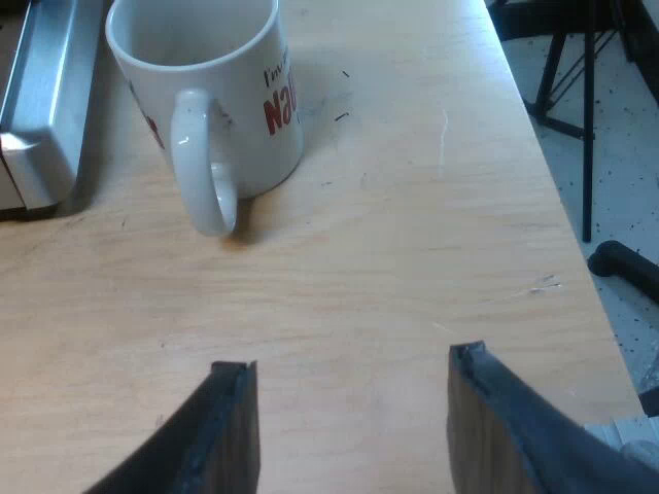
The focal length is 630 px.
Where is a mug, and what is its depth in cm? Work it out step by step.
Position in the image: (248, 124)
Opposite edges: (147, 122), (294, 94)
Size in pixels = sqrt((294 - 147)^2 + (122 - 94)^2) = 150 px
Real size ≈ 7.6 cm
Distance = focal length * real size / size in pixels = 630 * 7.6 / 150 = 31.9 cm
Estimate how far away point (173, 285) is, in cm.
33.2
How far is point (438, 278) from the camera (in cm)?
32.3
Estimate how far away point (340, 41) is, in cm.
42.9
